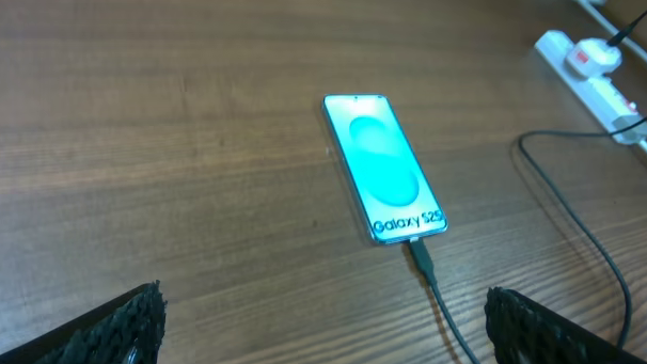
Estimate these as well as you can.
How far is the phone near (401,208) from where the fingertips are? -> About 19.0 cm.
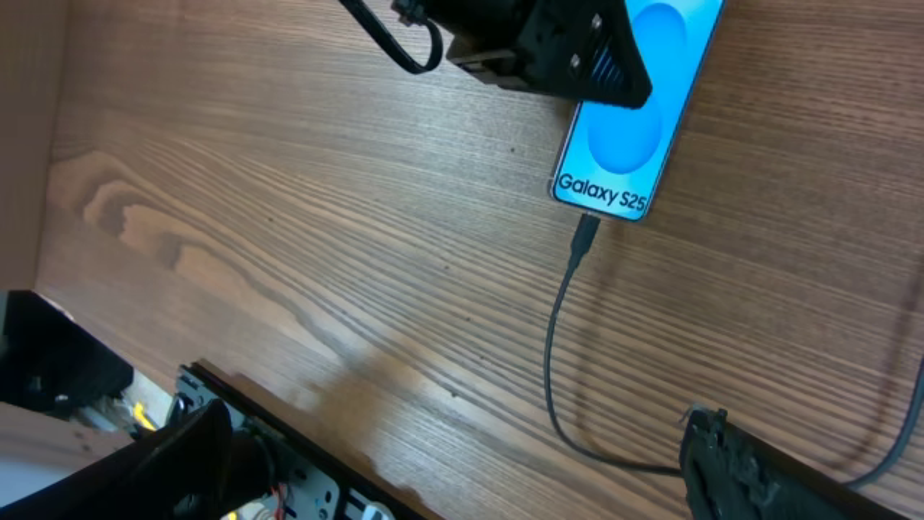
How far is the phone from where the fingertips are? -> About 24.6 cm.
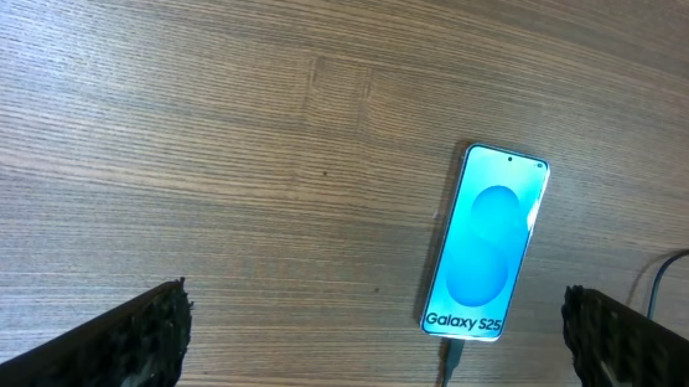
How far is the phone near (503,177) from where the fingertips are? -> About 21.9 cm.
